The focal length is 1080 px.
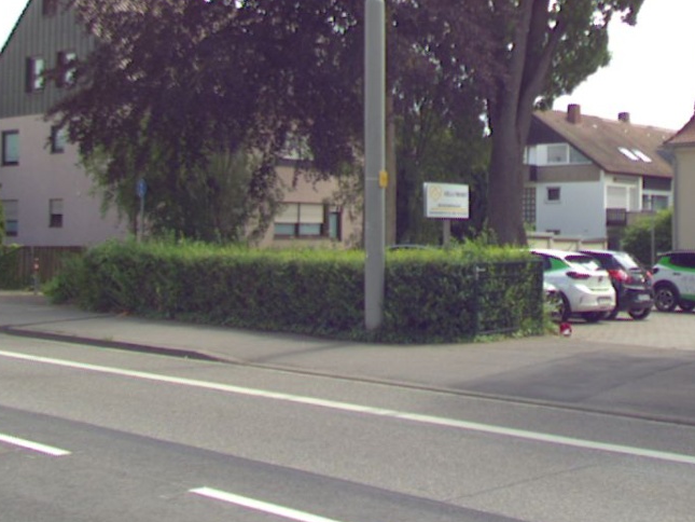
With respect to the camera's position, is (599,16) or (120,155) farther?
(599,16)

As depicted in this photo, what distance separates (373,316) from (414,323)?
2.08ft

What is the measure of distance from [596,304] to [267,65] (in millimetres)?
8662

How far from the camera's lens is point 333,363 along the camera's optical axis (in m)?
13.8

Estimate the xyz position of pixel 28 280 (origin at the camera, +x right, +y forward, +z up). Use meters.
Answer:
(-8.81, 30.58, -0.50)

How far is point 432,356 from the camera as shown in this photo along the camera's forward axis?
46.6 ft

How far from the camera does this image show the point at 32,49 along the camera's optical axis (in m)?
42.9

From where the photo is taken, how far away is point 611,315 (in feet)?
69.9

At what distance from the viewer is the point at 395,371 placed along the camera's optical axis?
13.1 metres

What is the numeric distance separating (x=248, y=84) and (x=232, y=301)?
7.29 metres

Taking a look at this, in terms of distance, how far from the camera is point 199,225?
2771 centimetres

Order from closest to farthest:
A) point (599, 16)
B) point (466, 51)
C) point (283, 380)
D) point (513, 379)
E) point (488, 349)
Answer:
point (513, 379)
point (283, 380)
point (488, 349)
point (466, 51)
point (599, 16)

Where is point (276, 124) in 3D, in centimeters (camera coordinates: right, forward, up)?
(-174, 2659, 328)

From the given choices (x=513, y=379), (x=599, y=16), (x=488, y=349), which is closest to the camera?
(x=513, y=379)

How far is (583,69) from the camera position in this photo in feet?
102

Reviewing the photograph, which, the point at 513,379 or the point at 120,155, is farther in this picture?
the point at 120,155

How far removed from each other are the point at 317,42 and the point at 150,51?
3.61m

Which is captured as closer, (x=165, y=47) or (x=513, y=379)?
(x=513, y=379)

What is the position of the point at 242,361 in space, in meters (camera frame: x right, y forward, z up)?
(-1.34, 14.16, -1.26)

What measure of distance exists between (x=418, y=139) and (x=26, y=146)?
56.5 feet

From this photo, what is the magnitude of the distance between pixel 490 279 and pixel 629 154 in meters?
62.1

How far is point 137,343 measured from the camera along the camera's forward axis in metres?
16.3

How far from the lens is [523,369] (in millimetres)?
12880
